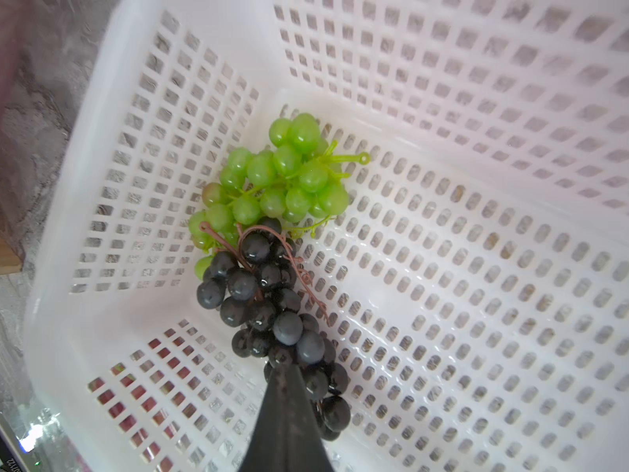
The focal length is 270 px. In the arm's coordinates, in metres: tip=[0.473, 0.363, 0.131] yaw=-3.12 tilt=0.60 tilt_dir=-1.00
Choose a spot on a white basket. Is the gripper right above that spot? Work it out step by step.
White basket: at (491, 327)
Going straight down, the gripper lands at: (331, 310)
Error right in the image ≈ 0.098 m
Error up in the image ≈ 0.000 m
Image right, in the arm's axes = (cos(yaw), sin(yaw)) = (cos(-3.12), sin(-3.12)) = (-1.000, -0.022)
Image up, in the arm's axes = (-sin(yaw), cos(yaw)) = (0.022, -1.000)
Move = error right × image right + error up × image up = 0.098 × (-1.000, -0.022) + 0.000 × (0.022, -1.000) = (-0.098, -0.002) m
Goal = tip + move = (0.473, 0.363) + (-0.098, -0.002) = (0.375, 0.361) m
Distance to move = √((-0.098)² + (-0.002)²) = 0.098 m
Lined up (within 0.02 m)? 0.098 ≥ 0.02, so no
